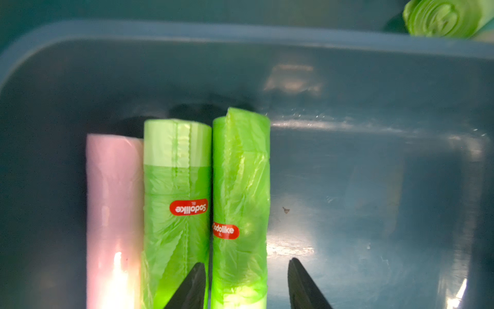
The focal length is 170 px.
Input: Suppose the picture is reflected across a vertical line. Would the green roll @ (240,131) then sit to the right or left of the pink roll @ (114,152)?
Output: Left.
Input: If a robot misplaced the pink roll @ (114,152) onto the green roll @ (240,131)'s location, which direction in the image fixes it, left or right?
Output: Left.
